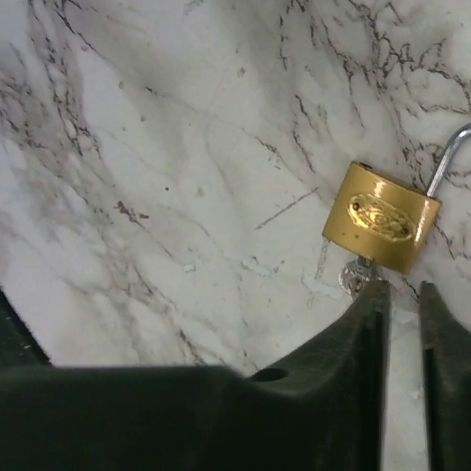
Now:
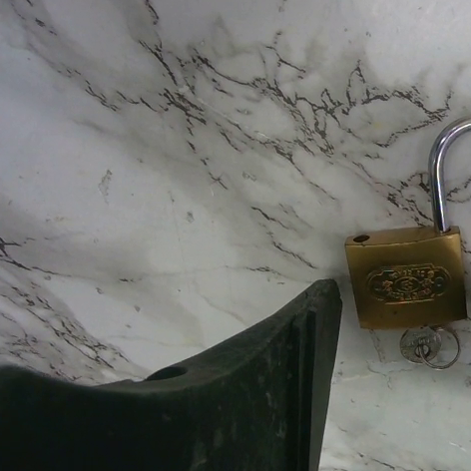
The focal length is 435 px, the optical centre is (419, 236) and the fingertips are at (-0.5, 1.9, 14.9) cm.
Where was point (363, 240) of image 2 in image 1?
[367, 167]
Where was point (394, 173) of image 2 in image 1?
[419, 134]
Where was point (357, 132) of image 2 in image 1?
[411, 88]
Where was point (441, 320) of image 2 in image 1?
[385, 263]
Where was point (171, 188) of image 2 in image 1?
[242, 41]
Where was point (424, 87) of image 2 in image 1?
out of view
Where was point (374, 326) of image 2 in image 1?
[333, 238]
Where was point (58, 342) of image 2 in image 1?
[49, 106]
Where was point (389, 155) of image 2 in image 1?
[424, 119]
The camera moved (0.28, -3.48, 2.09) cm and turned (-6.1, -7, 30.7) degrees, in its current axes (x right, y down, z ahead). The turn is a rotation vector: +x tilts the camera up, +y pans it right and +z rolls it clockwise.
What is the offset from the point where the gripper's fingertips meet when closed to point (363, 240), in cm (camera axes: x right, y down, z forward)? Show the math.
In image 1: (367, 167)
Lens distortion: small
Without the rotation = (367, 167) rotated by (6.1, 7, -30.7) degrees = (377, 145)
Shift in y = 145 - 240 = -95 px
Pixels from centre = 145 - 236 = -91 px
Depth = (focal length * move down - pixels from centre * move ahead) / shift = (435 * (-3.48) - (-91) * 2.09) / (-95) = (-1513.8 - (-190.19)) / (-95) = -1323.61 / (-95) = 13.9 cm
Right of the camera = (x - centre x) * depth / focal length = (363 - 419) * 13.9 / 435 = -1.8 cm
Down from the camera = (y - centre y) * depth / focal length = (240 - 236) * 13.9 / 435 = 0.1 cm
Offset = (right, down, depth) - fingertips = (-1.8, 0.1, 13.9) - (-0.5, 1.9, 14.9) = (-1.3, -1.8, -1.0) cm
Between the fingers? no
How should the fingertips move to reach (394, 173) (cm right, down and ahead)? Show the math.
In image 1: (419, 134)
Lens distortion: small
Without the rotation = (419, 134) rotated by (6.1, 7, -30.7) degrees = (404, 87)
Shift in y = 87 - 173 = -86 px
Pixels from centre = 87 - 236 = -149 px
Depth = (focal length * move down - pixels from centre * move ahead) / shift = (435 * (-3.48) - (-149) * 2.09) / (-86) = (-1513.8 - (-311.41)) / (-86) = -1202.39 / (-86) = 14.0 cm
Right of the camera = (x - centre x) * depth / focal length = (394 - 419) * 14.0 / 435 = -0.8 cm
Down from the camera = (y - centre y) * depth / focal length = (173 - 236) * 14.0 / 435 = -2.0 cm
Offset = (right, down, depth) - fingertips = (-0.8, -2.0, 14.0) - (-0.5, 1.9, 14.9) = (-0.3, -3.9, -0.9) cm
Between the fingers? no
